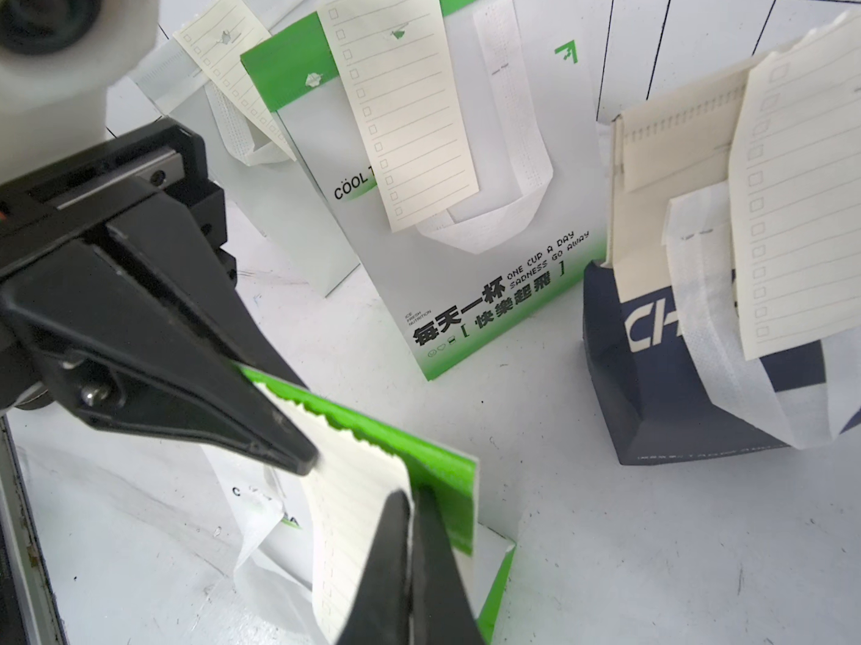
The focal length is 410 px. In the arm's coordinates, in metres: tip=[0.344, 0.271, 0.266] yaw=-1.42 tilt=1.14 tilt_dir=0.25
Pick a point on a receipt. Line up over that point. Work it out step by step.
Receipt: pixel (345, 484)
Going straight down, the gripper lands at: (487, 589)
Offset right in the picture ≈ -0.018 m
Offset up in the picture ≈ 0.008 m
Picture right, in the arm's axes = (cos(yaw), sin(yaw)) = (cos(-1.42), sin(-1.42)) = (0.150, -0.989)
Picture up, in the arm's axes = (-sin(yaw), cos(yaw)) = (0.989, 0.150)
Move = offset right × picture right + offset up × picture up = -0.018 × (0.150, -0.989) + 0.008 × (0.989, 0.150) = (0.005, 0.019) m
Target = tip + move = (0.344, 0.271) + (0.005, 0.019) = (0.349, 0.290) m
Distance to move = √(0.005² + 0.019²) = 0.01965 m
Lined up to begin with (within 0.02 m)? 0.01965 < 0.02, so yes
